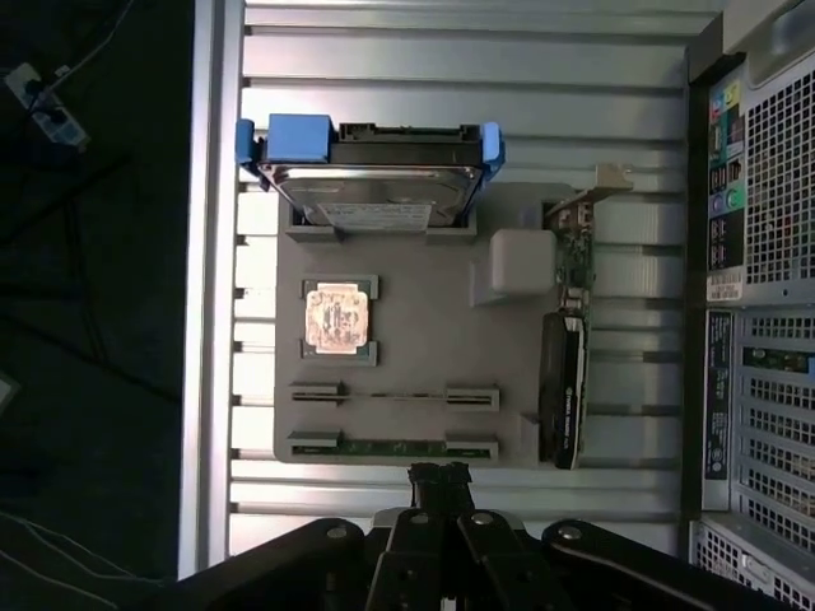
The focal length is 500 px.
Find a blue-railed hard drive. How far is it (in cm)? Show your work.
Position in the image: (369, 185)
Opposite edges: (246, 170), (488, 181)
Span in pixels = √((488 - 246)² + (181 - 170)²) = 242 px
Actual span ≈ 11.3 cm
Distance from the camera = focal length × actual span / span in pixels = 500 × 11.3 / 242 = 23.3 cm
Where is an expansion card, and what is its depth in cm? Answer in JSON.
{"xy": [567, 369], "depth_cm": 28.9}
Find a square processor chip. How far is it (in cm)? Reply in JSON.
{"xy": [338, 316], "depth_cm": 35.1}
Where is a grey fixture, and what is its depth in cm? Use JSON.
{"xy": [420, 331], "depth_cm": 36.3}
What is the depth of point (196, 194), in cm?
37.5
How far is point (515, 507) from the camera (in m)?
0.369
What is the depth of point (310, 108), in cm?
37.6
